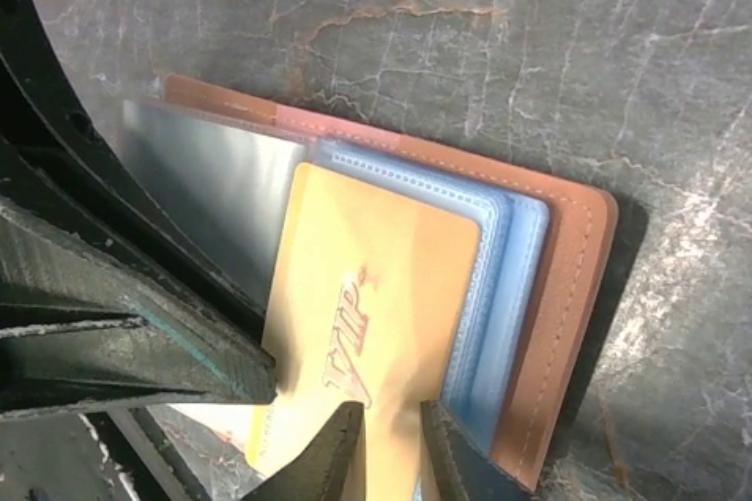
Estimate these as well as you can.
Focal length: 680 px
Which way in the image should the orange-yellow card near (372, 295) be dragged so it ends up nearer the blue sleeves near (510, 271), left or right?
Right.

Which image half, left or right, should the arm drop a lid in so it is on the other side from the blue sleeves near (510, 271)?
Left.

